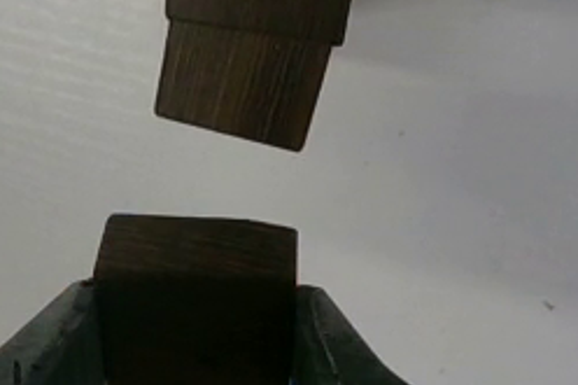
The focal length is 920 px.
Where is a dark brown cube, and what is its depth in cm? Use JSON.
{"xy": [241, 82], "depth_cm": 16.9}
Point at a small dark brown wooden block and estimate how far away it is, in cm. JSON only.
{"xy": [194, 292], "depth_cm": 13.7}
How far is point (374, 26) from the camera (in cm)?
23.9
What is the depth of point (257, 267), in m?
0.136
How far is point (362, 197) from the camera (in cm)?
26.8
